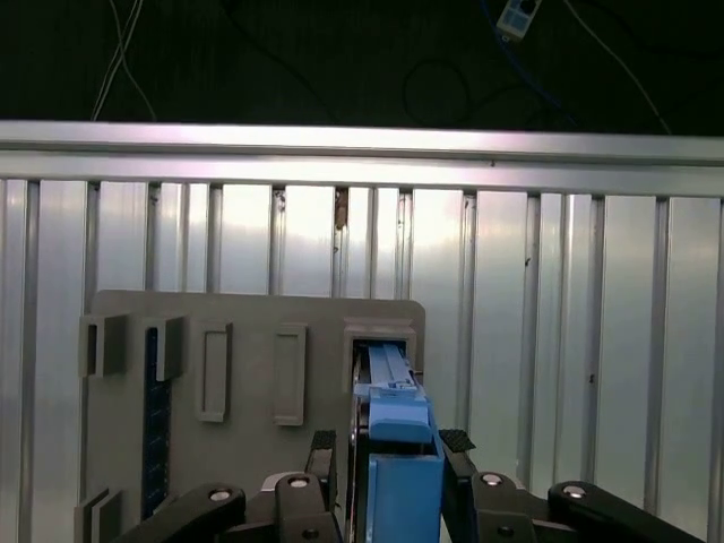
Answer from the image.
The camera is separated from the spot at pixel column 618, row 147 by two hundred seventy-three millimetres.
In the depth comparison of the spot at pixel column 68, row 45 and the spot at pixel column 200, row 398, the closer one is the spot at pixel column 200, row 398.
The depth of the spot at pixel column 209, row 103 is one thousand one hundred nineteen millimetres.
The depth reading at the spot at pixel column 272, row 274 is two hundred eighty-four millimetres.
